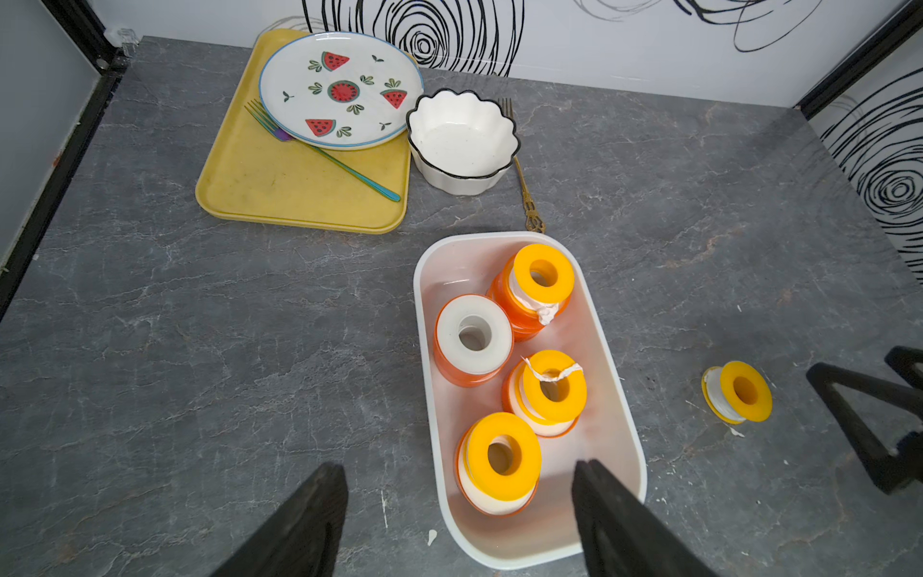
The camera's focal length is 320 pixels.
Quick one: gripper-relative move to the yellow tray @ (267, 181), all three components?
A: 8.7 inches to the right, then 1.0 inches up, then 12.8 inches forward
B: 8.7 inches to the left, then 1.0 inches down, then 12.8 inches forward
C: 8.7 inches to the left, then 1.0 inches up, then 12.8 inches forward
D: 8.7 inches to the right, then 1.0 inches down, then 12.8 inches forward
C
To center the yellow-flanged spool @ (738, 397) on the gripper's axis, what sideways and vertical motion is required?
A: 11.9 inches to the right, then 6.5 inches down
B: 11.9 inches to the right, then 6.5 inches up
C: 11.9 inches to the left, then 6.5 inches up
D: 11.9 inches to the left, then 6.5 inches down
A
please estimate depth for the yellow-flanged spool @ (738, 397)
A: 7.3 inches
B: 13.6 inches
B
